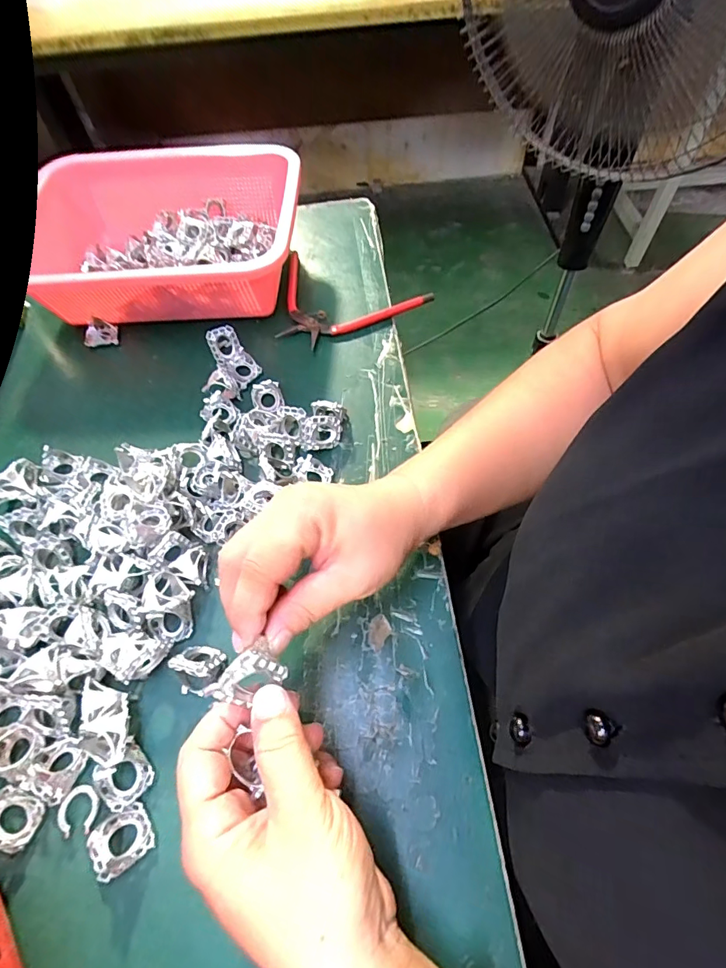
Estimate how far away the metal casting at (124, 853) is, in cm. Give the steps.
Edges: (91, 862), (150, 819)
Physical size across the line of sight ≈ 3.8 cm
Size in pixels = sqrt((150 - 91)^2 + (862 - 819)^2) = 73 px
Focal length ≈ 460 px
Distance from the camera = focal length * physical size / size in pixels = 460 * 3.8 / 73 = 23.9 cm
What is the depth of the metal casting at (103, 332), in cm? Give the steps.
Edges: (84, 334), (118, 334)
Physical size across the line of sight ≈ 3.4 cm
Size in pixels = 118 - 84 = 34 px
Distance from the camera = focal length * physical size / size in pixels = 460 * 3.4 / 34 = 46.0 cm
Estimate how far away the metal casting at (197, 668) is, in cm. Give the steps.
Edges: (167, 663), (226, 663)
Physical size across the line of sight ≈ 3.6 cm
Size in pixels = 226 - 167 = 59 px
Distance from the camera = focal length * physical size / size in pixels = 460 * 3.6 / 59 = 28.1 cm
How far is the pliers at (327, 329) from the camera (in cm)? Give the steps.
Edges: (289, 256), (433, 300)
Physical size across the line of sight ≈ 14.7 cm
Size in pixels = sqrt((433 - 289)^2 + (300 - 256)^2) = 151 px
Distance from the camera = focal length * physical size / size in pixels = 460 * 14.7 / 151 = 44.8 cm
